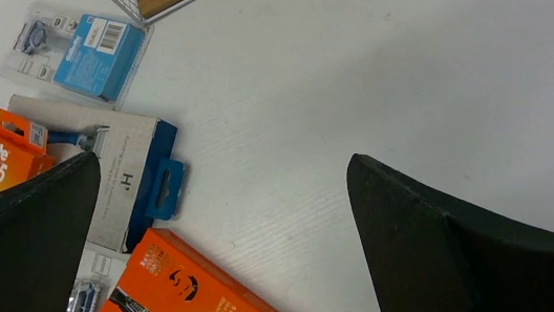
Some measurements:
In the photo, the orange pack at (175,306) is found to the left of the gripper.
The distance between the lens and the orange pack at (175,306) is 303 mm.
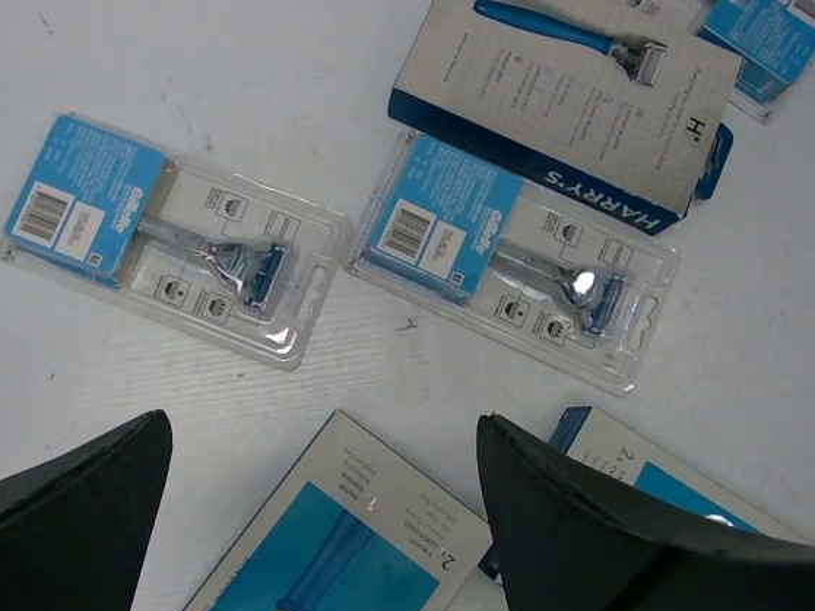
In the photo, the box at (546,108) is found to the right of the gripper.
The distance between the lens and the box at (546,108) is 337 mm.
